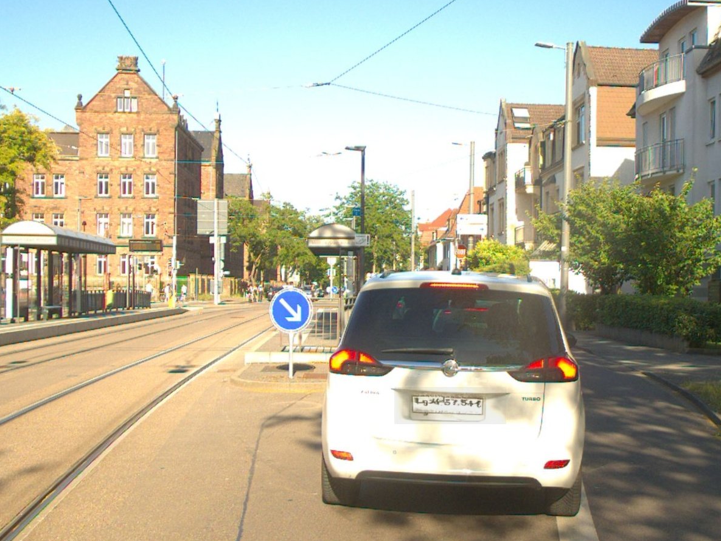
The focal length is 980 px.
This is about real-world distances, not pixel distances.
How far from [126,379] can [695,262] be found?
18.2m

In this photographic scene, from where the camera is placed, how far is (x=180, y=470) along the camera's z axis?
325 inches

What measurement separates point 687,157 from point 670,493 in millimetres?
29104

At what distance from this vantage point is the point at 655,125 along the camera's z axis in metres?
38.3

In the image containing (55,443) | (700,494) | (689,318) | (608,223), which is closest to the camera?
(700,494)

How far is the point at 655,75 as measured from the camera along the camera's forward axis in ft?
120

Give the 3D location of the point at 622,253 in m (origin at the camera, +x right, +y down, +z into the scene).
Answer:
(8.23, -0.52, 30.54)

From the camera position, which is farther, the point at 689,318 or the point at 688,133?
the point at 688,133

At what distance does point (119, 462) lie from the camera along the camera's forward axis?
8639mm

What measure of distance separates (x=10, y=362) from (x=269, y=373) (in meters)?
7.33

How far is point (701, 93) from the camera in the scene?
34098 mm

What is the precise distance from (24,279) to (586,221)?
1923 centimetres

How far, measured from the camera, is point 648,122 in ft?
128

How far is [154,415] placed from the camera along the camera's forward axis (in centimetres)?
1179

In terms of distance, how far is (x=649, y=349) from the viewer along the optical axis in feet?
79.5

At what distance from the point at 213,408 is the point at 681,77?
30.5 metres

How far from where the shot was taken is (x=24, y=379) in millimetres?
16154

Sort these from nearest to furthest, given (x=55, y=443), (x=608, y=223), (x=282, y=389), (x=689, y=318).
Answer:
1. (x=55, y=443)
2. (x=282, y=389)
3. (x=689, y=318)
4. (x=608, y=223)

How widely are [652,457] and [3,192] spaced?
182ft

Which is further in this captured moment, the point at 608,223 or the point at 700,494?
the point at 608,223

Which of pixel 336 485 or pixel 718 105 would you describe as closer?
pixel 336 485

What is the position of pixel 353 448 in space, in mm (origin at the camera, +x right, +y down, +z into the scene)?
(-41, 1083, 6284)

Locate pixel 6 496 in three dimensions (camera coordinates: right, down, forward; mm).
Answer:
(-2584, 1583, 7314)
